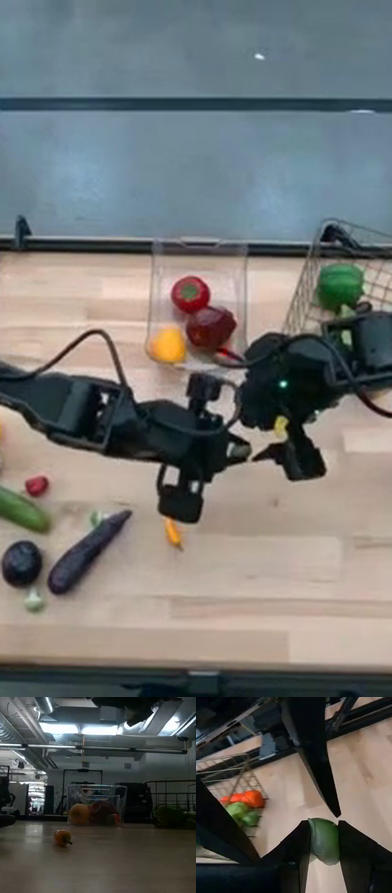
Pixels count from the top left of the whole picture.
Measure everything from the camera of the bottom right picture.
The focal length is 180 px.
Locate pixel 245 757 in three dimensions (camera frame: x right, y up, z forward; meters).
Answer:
(-0.152, 0.118, 0.575)

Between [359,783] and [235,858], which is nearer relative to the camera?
[235,858]

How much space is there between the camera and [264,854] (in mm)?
362

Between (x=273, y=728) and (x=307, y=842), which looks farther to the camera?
(x=273, y=728)

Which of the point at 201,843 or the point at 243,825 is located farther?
the point at 243,825

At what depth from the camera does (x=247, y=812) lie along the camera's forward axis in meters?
0.42

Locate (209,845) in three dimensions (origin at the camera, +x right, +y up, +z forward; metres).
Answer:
(-0.048, -0.029, 0.104)

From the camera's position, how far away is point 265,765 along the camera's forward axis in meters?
0.53

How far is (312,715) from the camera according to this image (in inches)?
3.28

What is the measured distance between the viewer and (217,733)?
0.314 ft

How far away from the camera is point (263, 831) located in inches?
15.54

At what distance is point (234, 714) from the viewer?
0.09 meters

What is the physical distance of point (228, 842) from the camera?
10.5cm

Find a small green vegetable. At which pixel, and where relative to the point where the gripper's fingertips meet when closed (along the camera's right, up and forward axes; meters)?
[323, 841], offset (-0.004, -0.004, -0.018)

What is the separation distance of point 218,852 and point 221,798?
44.2cm

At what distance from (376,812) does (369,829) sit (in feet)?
0.12

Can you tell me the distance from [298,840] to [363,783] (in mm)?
330

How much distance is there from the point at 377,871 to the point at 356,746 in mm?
434
